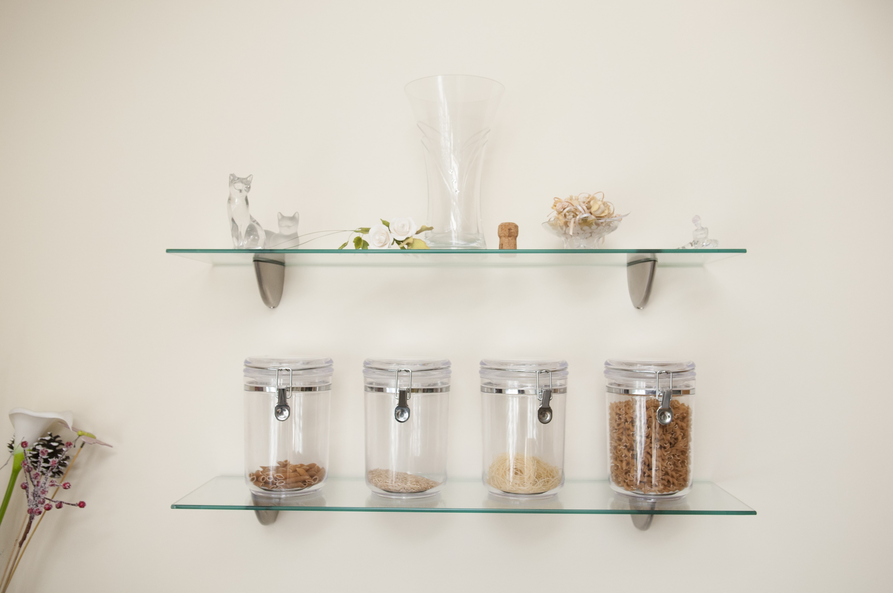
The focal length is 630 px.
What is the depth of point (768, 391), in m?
1.05
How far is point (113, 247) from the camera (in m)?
1.11
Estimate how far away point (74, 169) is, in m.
1.12
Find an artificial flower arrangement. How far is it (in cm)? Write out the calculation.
Position in the image: (389, 235)
Edge pixels: (338, 247), (433, 229)
Size in the image = √((433 − 338)² + (247 − 229)²) = 97 px
True size ≈ 14.7 cm
Distance from the camera = focal length × true size ÷ size in the image = 630 × 14.7 ÷ 97 = 95.5 cm
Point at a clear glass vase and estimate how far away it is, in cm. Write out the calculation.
Position in the image: (454, 154)
Edge pixels: (454, 75), (455, 248)
Size in the image = √((455 − 454)² + (248 − 75)²) = 173 px
True size ≈ 27.8 cm
Distance from the camera = focal length × true size ÷ size in the image = 630 × 27.8 ÷ 173 = 101.2 cm
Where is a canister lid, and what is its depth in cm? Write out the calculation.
Position in the image: (288, 372)
Edge pixels: (244, 373), (331, 371)
Size in the image = √((331 − 244)² + (373 − 371)²) = 87 px
True size ≈ 13.5 cm
Distance from the camera = focal length × true size ÷ size in the image = 630 × 13.5 ÷ 87 = 97.8 cm
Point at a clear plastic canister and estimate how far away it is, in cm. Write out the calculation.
Position in the image: (287, 424)
Edge pixels: (283, 496), (290, 356)
Size in the image = √((290 − 283)² + (496 − 356)²) = 140 px
True size ≈ 21.5 cm
Distance from the camera = focal length × true size ÷ size in the image = 630 × 21.5 ÷ 140 = 96.8 cm
